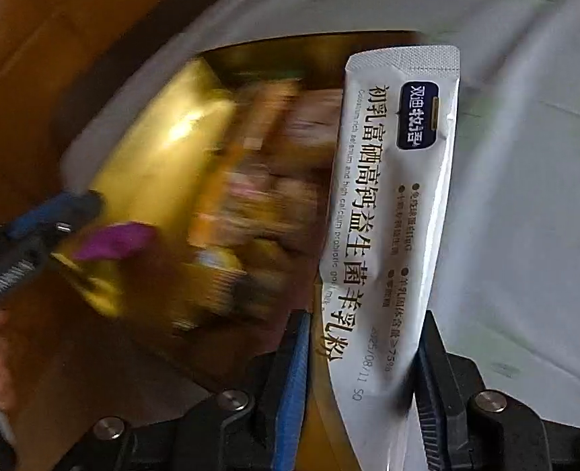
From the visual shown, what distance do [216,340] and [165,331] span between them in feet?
0.169

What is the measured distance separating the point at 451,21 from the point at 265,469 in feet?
1.282

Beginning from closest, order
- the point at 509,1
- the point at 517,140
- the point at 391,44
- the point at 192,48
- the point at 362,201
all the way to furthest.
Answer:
the point at 362,201 → the point at 517,140 → the point at 391,44 → the point at 509,1 → the point at 192,48

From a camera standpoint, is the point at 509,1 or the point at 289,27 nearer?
the point at 509,1

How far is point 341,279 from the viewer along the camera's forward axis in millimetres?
116

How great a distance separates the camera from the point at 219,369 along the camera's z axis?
26.2 cm

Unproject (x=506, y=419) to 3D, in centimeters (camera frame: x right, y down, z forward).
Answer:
(4.0, 3.7, 6.6)

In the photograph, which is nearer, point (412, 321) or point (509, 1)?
point (412, 321)

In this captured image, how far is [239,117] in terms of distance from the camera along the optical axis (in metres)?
0.361

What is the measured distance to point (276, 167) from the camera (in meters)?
0.275

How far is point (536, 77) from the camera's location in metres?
0.256

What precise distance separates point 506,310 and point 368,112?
0.458ft

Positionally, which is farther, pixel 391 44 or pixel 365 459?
pixel 391 44

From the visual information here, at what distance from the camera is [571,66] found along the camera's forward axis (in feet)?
0.809

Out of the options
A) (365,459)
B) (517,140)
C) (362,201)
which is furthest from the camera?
(517,140)

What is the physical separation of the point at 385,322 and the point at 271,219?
0.169 m

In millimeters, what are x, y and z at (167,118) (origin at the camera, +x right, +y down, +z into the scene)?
(-134, -123, 419)

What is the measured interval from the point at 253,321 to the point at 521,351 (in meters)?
0.146

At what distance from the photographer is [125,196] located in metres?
0.402

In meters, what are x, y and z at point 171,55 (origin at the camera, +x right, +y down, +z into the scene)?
(-0.192, -0.273, 0.583)

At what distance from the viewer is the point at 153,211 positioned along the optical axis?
0.384m

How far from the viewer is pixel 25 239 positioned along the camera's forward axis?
0.618ft

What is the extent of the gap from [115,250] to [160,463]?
0.953 ft
